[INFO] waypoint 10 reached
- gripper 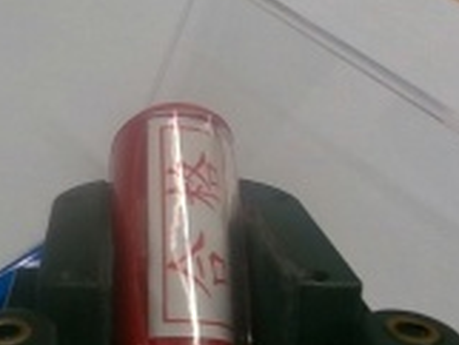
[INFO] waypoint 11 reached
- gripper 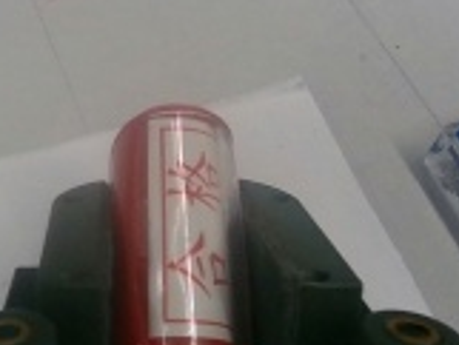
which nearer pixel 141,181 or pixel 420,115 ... pixel 141,181
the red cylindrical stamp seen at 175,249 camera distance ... 8.9 centimetres
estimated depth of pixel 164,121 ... 10.3 centimetres
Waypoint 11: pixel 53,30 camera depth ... 17.7 centimetres
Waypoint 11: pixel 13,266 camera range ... 13.6 centimetres
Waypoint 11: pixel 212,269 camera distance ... 8.9 centimetres
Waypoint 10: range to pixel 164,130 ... 10.3 centimetres
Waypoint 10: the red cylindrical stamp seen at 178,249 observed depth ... 8.9 centimetres
